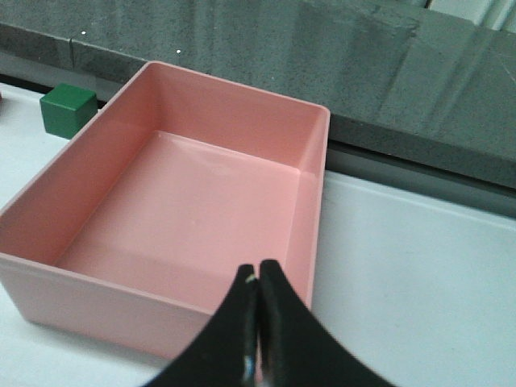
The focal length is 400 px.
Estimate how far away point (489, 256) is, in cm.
51.0
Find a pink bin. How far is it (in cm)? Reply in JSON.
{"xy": [318, 178], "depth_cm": 40.5}
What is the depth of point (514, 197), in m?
0.55
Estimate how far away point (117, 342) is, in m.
0.34
